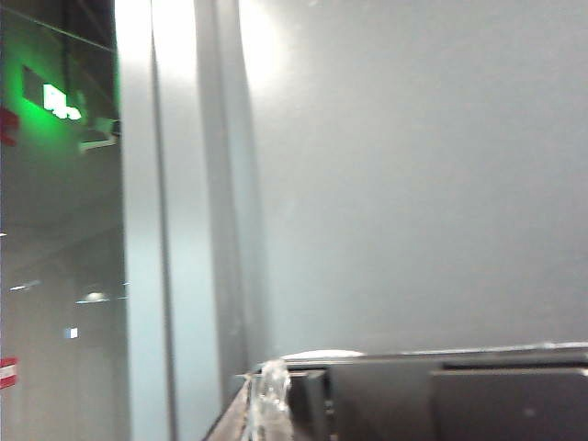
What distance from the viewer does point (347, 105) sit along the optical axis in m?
0.135

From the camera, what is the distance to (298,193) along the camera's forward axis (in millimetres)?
139

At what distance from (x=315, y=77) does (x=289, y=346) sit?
0.089 metres

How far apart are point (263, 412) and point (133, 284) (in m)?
0.091

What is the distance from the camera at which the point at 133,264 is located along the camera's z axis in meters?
0.154

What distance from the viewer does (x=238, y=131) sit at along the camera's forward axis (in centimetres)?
15.3

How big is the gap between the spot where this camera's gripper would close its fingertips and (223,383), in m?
0.042

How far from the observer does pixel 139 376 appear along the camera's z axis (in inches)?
5.78

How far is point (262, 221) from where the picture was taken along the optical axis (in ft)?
0.470

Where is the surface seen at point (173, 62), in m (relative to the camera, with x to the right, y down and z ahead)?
(-0.048, -0.059, 0.159)

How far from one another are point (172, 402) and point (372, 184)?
97 millimetres

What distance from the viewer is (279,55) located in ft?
0.491

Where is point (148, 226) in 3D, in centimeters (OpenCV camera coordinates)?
(-5.5, 0.3, 15.3)

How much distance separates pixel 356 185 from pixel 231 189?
47 millimetres

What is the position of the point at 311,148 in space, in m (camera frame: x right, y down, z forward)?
(0.004, -0.024, 0.139)

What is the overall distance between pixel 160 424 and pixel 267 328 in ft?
0.162

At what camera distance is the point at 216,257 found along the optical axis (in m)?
0.140

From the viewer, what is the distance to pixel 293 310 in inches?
5.24

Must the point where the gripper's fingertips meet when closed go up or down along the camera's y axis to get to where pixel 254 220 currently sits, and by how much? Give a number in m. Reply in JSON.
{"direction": "up", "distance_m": 0.037}

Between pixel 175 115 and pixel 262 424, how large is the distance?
116 millimetres

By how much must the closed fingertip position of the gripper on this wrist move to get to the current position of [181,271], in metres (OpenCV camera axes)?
(-0.032, -0.019, 0.049)
